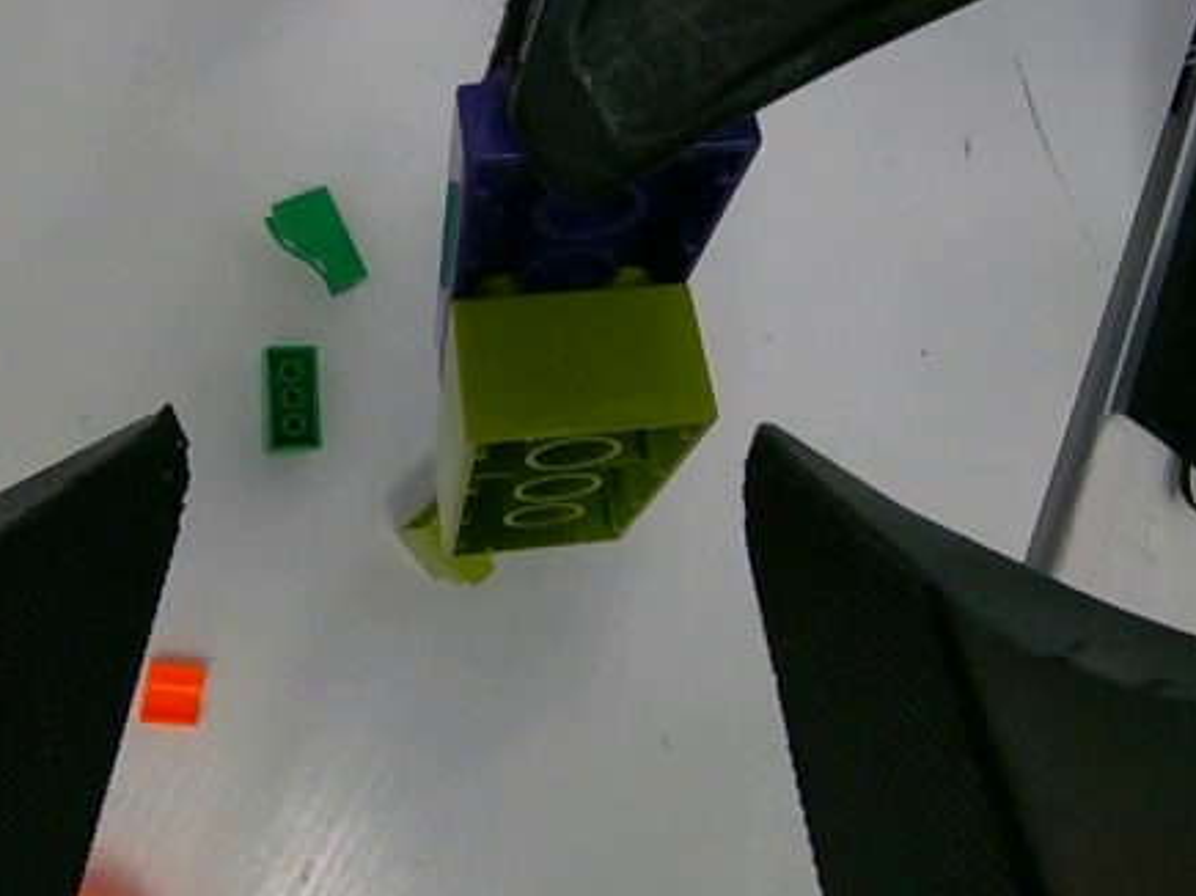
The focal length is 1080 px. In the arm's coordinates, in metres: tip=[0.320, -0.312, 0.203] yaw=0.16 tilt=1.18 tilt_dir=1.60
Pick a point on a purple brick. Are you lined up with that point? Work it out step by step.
Purple brick: pixel (512, 229)
Going straight down, the gripper lands at: (456, 439)
Offset right in the image ~ -0.004 m
Offset up in the image ~ 0.018 m
Image right, in the arm's axes = (cos(yaw), sin(yaw)) = (cos(0.16), sin(0.16)) = (0.987, 0.159)
Image up, in the arm's axes = (-sin(yaw), cos(yaw)) = (-0.159, 0.987)
Move = offset right * image right + offset up * image up = -0.004 * (0.987, 0.159) + 0.018 * (-0.159, 0.987) = (-0.007, 0.017) m
Goal = tip + move = (0.320, -0.312) + (-0.007, 0.017) = (0.313, -0.295) m
Distance to move = sqrt((-0.007)**2 + 0.017**2) = 0.018 m
Lined up (within 0.02 m)? 0.018 < 0.02, so yes
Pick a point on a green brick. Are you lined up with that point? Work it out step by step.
Green brick: pixel (292, 366)
Going straight down, the gripper lands at: (456, 439)
Offset right in the image ~ -0.001 m
Offset up in the image ~ 0.049 m
Image right, in the arm's axes = (cos(yaw), sin(yaw)) = (cos(0.16), sin(0.16)) = (0.987, 0.159)
Image up, in the arm's axes = (-sin(yaw), cos(yaw)) = (-0.159, 0.987)
Move = offset right * image right + offset up * image up = -0.001 * (0.987, 0.159) + 0.049 * (-0.159, 0.987) = (-0.009, 0.048) m
Goal = tip + move = (0.320, -0.312) + (-0.009, 0.048) = (0.311, -0.264) m
Distance to move = sqrt((-0.009)**2 + 0.048**2) = 0.049 m
Lined up (within 0.02 m)? 0.049 >= 0.02, so no
